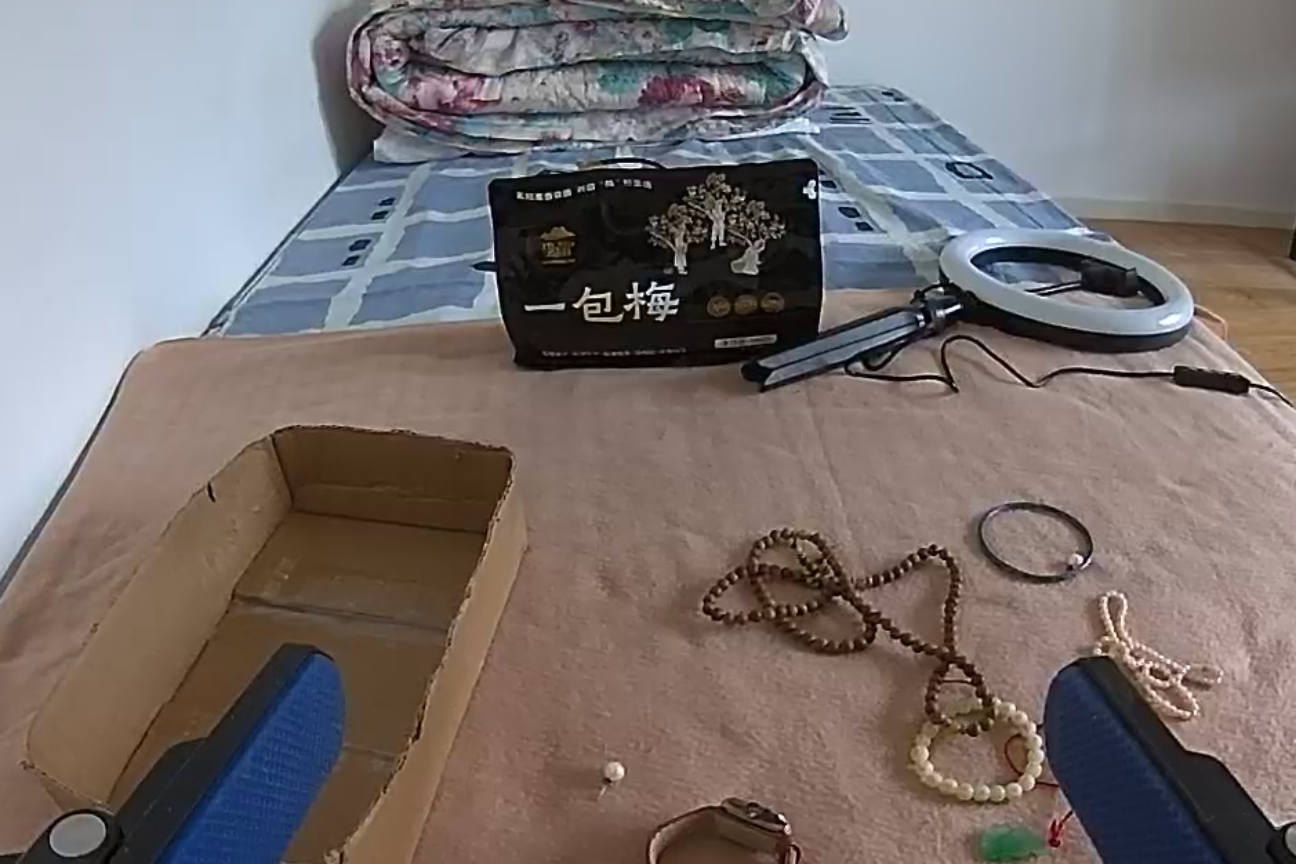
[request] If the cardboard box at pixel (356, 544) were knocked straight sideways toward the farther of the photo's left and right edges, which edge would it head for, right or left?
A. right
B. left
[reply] A. right
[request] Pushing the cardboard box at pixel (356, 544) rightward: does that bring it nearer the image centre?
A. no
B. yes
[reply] B. yes
